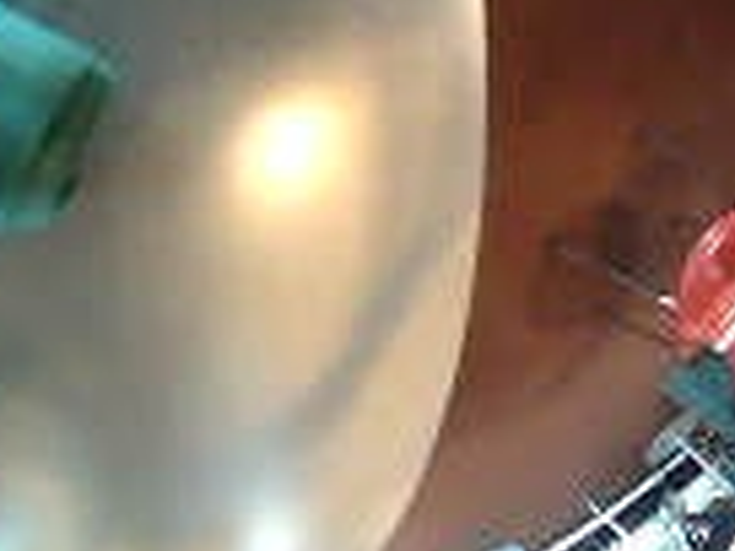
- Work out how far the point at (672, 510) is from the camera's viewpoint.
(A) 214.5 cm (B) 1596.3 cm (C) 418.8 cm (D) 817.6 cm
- (A) 214.5 cm
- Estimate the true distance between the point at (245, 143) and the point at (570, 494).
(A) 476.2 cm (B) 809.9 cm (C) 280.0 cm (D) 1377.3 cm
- (C) 280.0 cm
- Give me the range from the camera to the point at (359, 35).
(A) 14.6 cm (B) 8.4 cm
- (B) 8.4 cm
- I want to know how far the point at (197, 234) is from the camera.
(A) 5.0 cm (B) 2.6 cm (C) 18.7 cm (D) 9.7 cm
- (D) 9.7 cm
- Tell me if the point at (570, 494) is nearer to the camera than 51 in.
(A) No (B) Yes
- (A) No
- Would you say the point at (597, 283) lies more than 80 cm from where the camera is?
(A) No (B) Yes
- (B) Yes
